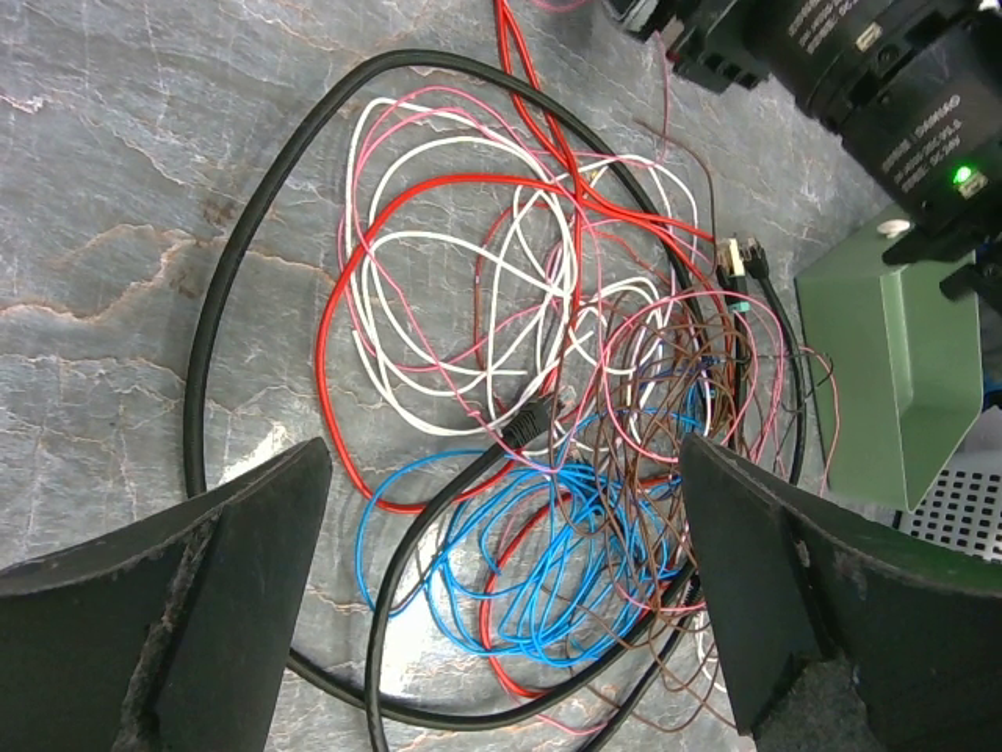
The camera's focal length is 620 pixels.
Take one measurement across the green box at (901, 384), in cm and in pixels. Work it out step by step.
Physical size ~ 22.5 cm
Edge pixels: (874, 219), (921, 500)
Apparent size = sqrt((921 - 874)**2 + (500 - 219)**2) = 285 px
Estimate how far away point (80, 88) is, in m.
0.180
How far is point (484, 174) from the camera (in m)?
0.265
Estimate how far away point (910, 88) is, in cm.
19.3
